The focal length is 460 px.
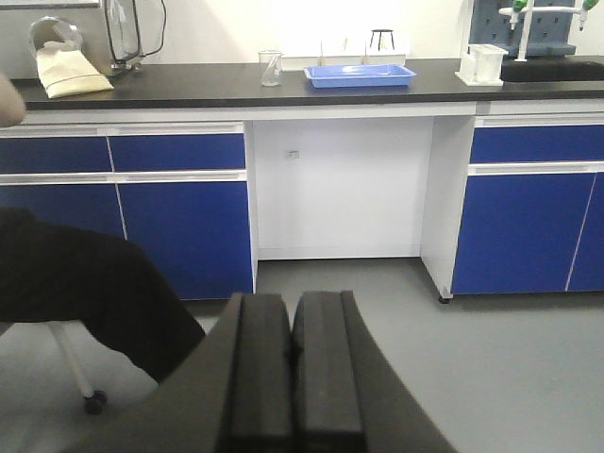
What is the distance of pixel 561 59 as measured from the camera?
5.863 ft

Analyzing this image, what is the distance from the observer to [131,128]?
4.340ft

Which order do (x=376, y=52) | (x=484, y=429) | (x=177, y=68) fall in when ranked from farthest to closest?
(x=177, y=68)
(x=376, y=52)
(x=484, y=429)

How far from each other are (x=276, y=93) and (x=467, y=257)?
802 mm

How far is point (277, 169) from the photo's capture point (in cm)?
174.4

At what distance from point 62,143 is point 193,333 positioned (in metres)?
0.694

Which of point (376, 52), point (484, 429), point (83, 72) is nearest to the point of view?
point (484, 429)

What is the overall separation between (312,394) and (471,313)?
1.672 metres

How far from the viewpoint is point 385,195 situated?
179.0 centimetres

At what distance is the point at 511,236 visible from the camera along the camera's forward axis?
1.469 meters

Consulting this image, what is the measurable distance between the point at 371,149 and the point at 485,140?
456mm

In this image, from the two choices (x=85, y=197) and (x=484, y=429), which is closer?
(x=484, y=429)

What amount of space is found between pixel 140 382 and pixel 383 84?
1.114 meters

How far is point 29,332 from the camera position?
1535 mm

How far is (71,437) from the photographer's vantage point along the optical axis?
1159 mm

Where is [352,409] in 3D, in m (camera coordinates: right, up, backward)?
(0.010, -0.032, -0.073)

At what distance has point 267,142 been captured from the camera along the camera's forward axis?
5.587 ft

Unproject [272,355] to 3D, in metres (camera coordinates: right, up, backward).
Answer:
(-0.003, -0.029, -0.089)

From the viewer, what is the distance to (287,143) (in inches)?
67.18

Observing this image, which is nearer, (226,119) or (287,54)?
(226,119)

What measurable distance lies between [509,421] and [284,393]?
1.337 metres

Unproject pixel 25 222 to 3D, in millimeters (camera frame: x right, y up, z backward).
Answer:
(-490, -30, -865)
